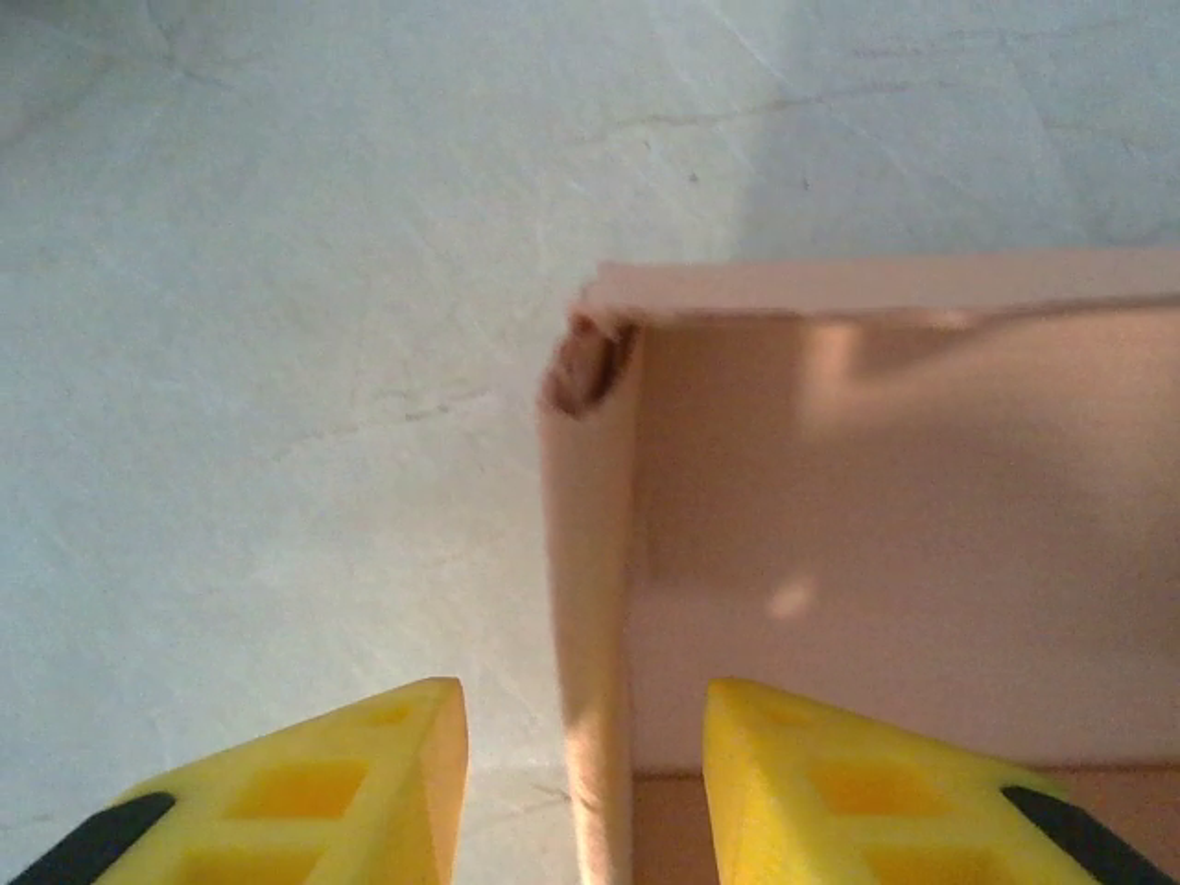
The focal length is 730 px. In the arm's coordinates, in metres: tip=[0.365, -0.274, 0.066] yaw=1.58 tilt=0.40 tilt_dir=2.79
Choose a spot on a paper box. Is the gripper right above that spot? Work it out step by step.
Paper box: pixel (874, 487)
Going straight down, the gripper lands at: (549, 612)
Gap right in the image ≈ 0.061 m
Gap up in the image ≈ 0.022 m
Image right, in the arm's axes = (cos(yaw), sin(yaw)) = (cos(1.58), sin(1.58)) = (-0.009, 1.000)
Image up, in the arm's axes = (-sin(yaw), cos(yaw)) = (-1.000, -0.009)
Move = gap right × image right + gap up × image up = 0.061 × (-0.009, 1.000) + 0.022 × (-1.000, -0.009) = (-0.023, 0.061) m
Goal = tip + move = (0.365, -0.274) + (-0.023, 0.061) = (0.342, -0.213) m
Distance to move = √((-0.023)² + 0.061²) = 0.065 m
Lined up (within 0.02 m)? 0.065 ≥ 0.02, so no
